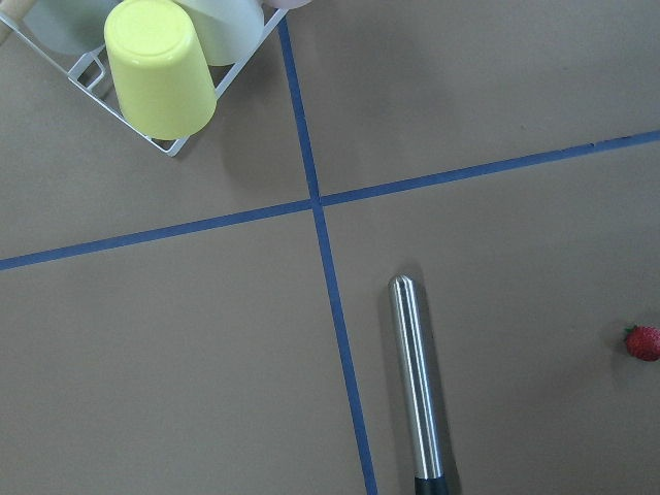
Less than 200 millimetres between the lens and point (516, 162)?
no
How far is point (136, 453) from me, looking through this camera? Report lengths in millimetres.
about 436 millimetres
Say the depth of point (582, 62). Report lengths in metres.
about 0.456 metres
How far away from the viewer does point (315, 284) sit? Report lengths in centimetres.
about 44.5 centimetres
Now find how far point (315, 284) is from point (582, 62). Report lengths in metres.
about 0.330 metres
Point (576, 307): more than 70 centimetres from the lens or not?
no
